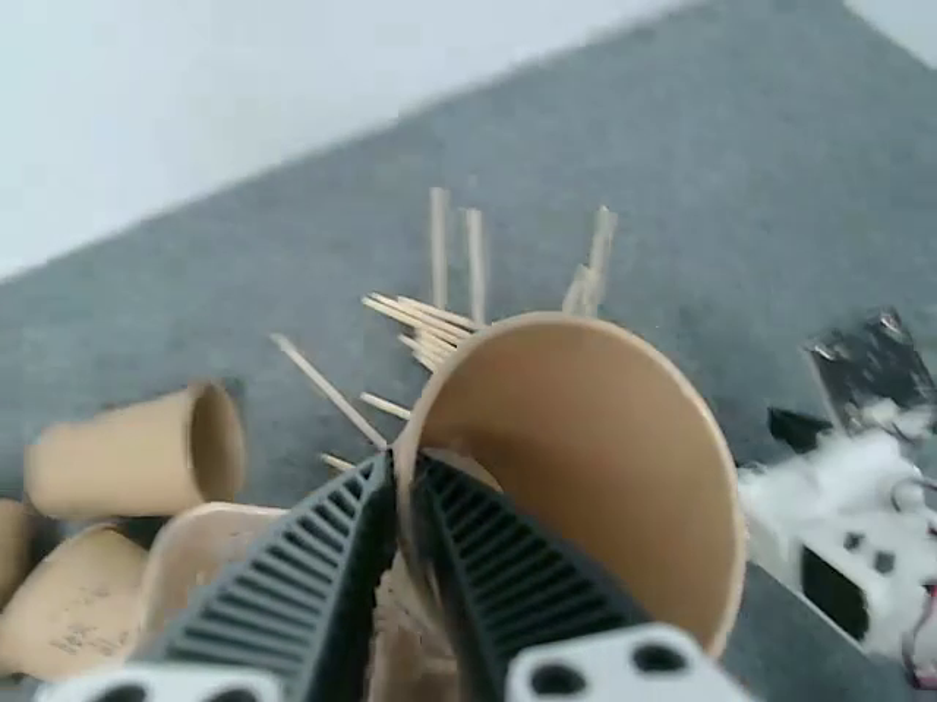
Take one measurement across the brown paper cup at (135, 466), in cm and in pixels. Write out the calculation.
Real size ≈ 6.7 cm
Edge pixels: (121, 408), (148, 514)
Size in the image = √((148 − 121)² + (514 − 408)²) = 109 px
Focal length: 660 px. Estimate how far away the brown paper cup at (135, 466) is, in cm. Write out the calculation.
Distance from the camera = focal length × real size ÷ size in the image = 660 × 6.7 ÷ 109 = 40.6 cm
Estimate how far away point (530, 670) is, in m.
0.073
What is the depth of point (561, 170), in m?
0.573
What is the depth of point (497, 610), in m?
0.089
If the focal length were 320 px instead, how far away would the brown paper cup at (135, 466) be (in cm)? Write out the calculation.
Distance from the camera = focal length × real size ÷ size in the image = 320 × 6.7 ÷ 109 = 19.7 cm
